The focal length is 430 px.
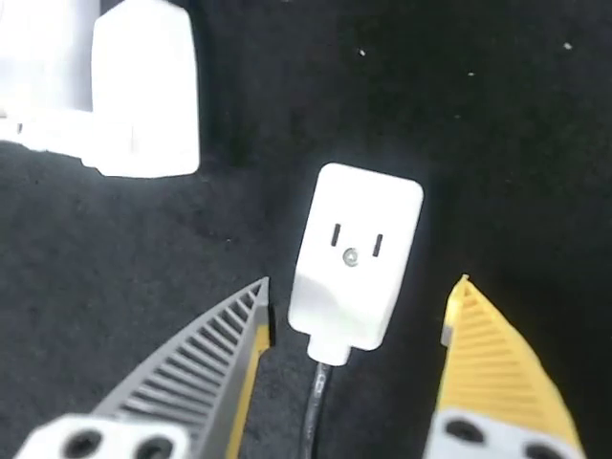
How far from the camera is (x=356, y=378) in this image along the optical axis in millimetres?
143

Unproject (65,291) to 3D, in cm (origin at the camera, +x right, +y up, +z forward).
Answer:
(-8.5, -2.2, 15.5)

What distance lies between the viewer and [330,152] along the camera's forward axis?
139 millimetres

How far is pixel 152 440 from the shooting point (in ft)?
0.24

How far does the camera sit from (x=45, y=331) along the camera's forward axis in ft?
0.52

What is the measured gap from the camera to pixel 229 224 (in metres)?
0.14

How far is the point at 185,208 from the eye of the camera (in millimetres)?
147

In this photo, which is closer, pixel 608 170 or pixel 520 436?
pixel 520 436

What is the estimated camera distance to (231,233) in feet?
0.48

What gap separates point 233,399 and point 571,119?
12.2cm

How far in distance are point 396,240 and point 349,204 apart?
16 mm

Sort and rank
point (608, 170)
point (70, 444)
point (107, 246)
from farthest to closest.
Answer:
point (107, 246)
point (608, 170)
point (70, 444)

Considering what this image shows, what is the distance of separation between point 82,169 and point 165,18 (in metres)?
0.06

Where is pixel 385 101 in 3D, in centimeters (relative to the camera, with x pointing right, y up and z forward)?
(2.5, 4.0, 13.5)

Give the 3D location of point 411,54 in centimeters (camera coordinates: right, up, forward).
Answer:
(3.3, 5.4, 13.3)

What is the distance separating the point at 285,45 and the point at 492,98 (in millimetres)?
66

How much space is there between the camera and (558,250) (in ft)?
0.43

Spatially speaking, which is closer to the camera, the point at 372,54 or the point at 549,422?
the point at 549,422

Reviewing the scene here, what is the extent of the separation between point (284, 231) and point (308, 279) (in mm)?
26

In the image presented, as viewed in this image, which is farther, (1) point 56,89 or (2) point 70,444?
(1) point 56,89

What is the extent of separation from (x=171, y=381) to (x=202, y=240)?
0.07m

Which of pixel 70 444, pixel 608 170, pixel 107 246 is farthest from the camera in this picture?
pixel 107 246

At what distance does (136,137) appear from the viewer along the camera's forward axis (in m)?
0.13
